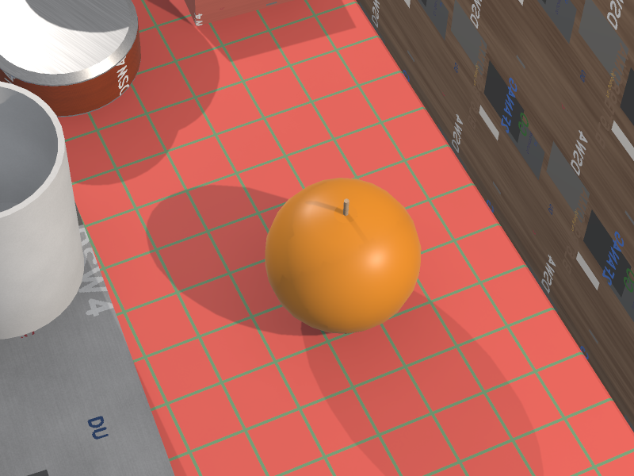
far object the spot at <597, 279> vs the spot at <93, 300> ... spot at <597, 279>
the spot at <14, 236> observed depth (cm) ... 75.2
depth of the spot at <533, 234> (cm) ... 136.7
camera depth of the spot at <47, 316> (cm) ... 81.7
